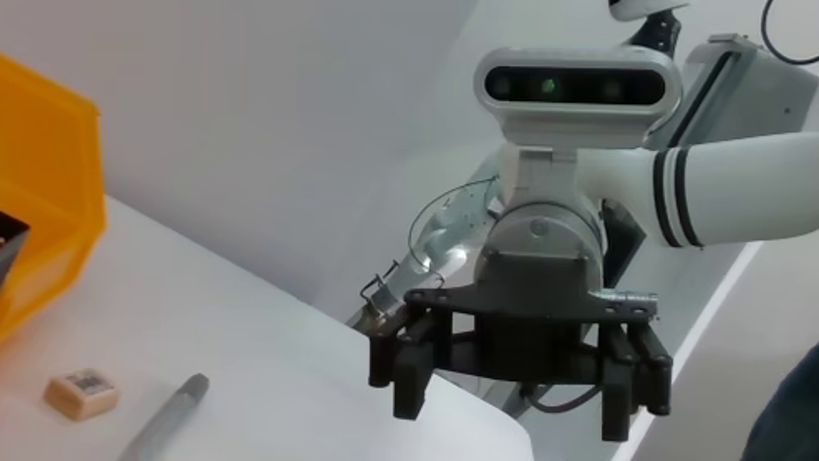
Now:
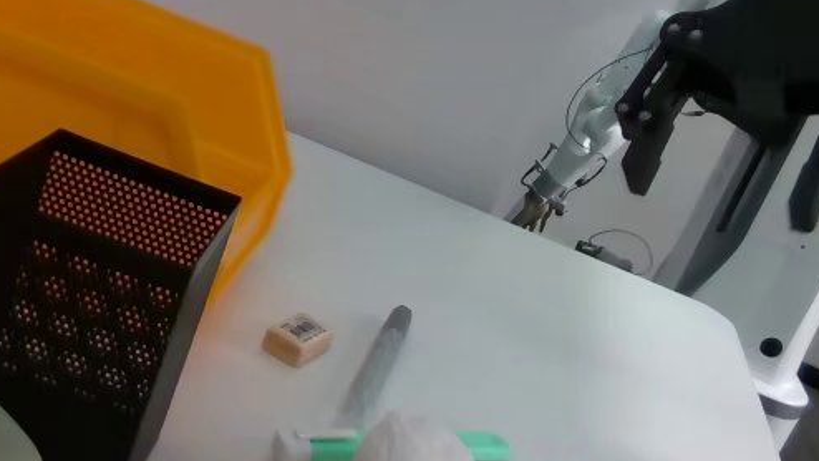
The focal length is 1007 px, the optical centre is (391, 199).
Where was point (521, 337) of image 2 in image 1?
[317, 419]
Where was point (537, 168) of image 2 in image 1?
[377, 282]
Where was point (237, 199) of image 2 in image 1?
[24, 227]
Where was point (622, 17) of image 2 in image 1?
[473, 149]
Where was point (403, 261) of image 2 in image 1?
[212, 335]
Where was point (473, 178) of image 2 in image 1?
[298, 268]
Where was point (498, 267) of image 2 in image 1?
[307, 353]
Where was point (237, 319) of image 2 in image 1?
[22, 367]
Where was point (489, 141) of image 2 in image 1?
[318, 234]
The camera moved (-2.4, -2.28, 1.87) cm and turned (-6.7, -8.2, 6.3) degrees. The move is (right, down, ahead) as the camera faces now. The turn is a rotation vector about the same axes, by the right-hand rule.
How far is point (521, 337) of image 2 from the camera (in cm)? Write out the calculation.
Same point in image 1: (317, 419)
Lens distortion: small
Without the rotation = (317, 419) rotated by (6.7, 8.2, -6.3) degrees = (479, 297)
Parallax in x = 479 - 521 = -42 px
Pixels from centre = 479 - 391 = 88 px
Depth = (focal length * move right - pixels from centre * move ahead) / parallax = (1007 * (-2.4) - 88 * 1.87) / (-42) = (-2416.8 - 164.56) / (-42) = -2581.36 / (-42) = 61.5 cm
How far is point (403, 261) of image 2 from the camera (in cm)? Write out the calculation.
Same point in image 1: (212, 335)
Lens distortion: small
Without the rotation = (212, 335) rotated by (6.7, 8.2, -6.3) degrees = (368, 226)
Parallax in x = 368 - 403 = -35 px
Pixels from centre = 368 - 391 = -23 px
Depth = (focal length * move right - pixels from centre * move ahead) / parallax = (1007 * (-2.4) - (-23) * 1.87) / (-35) = (-2416.8 - (-43.01)) / (-35) = -2373.79 / (-35) = 67.8 cm
